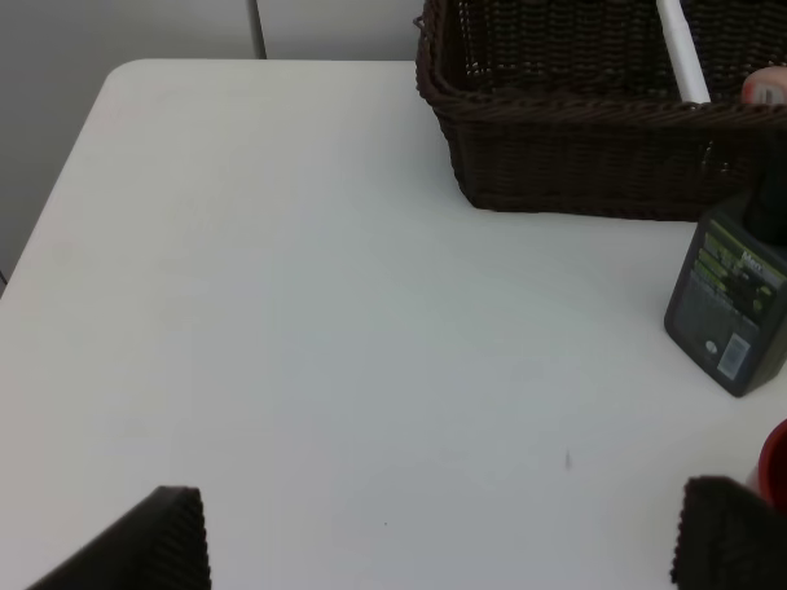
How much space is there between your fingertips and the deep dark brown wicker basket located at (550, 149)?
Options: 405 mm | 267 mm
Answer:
405 mm
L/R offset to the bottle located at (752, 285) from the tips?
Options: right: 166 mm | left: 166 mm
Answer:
right: 166 mm
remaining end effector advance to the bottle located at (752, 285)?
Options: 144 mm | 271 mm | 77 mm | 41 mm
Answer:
271 mm
